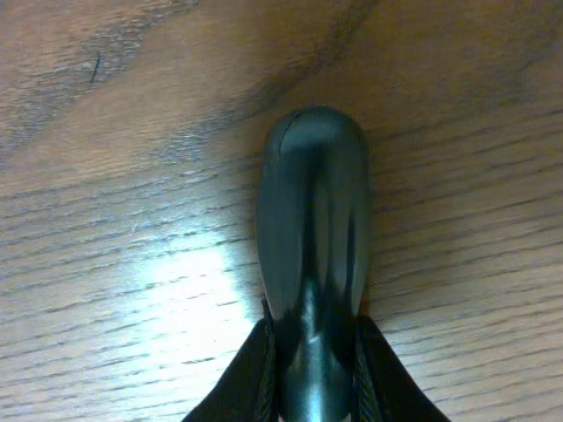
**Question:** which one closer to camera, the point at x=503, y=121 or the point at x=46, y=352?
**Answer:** Should be the point at x=503, y=121.

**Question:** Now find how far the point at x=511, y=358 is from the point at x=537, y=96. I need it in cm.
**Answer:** 6.5 centimeters or so.

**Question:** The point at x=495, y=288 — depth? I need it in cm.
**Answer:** Looks like 8.8 centimeters.

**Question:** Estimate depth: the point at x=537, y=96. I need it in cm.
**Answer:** Somewhere near 7.4 centimeters.

